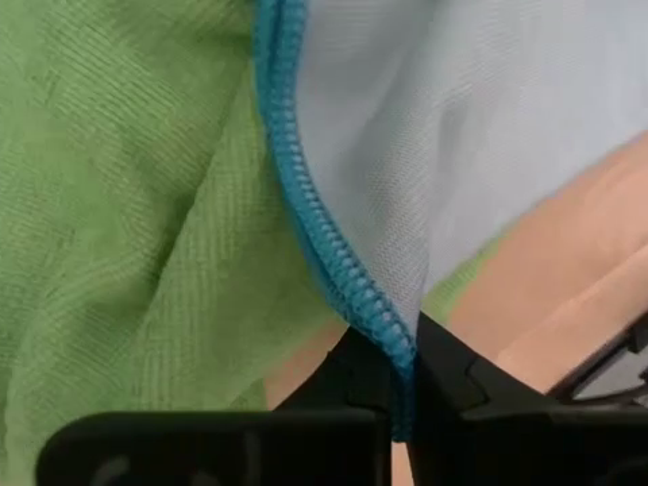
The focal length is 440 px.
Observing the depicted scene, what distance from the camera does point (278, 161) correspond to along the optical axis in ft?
0.322

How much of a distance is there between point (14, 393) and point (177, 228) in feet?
0.166

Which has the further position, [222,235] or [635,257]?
[635,257]

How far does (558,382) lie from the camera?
22.4 centimetres

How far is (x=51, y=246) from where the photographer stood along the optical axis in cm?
10.0

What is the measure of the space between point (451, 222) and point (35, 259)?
127 millimetres

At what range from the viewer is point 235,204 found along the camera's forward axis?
0.329 ft

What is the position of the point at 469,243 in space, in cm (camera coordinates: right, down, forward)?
(5.8, 0.0, 17.1)

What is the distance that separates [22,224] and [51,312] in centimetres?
2.0

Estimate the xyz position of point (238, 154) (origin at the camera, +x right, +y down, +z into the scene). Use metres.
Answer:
(-0.019, -0.020, 0.100)

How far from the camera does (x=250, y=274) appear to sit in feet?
0.355

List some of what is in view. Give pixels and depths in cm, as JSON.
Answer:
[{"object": "teal hem", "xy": [327, 243], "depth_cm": 9.1}]

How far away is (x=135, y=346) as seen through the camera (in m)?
0.104

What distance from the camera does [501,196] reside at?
171mm

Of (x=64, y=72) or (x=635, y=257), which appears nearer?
(x=64, y=72)

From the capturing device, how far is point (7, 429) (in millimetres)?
104

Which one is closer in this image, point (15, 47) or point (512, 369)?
point (15, 47)
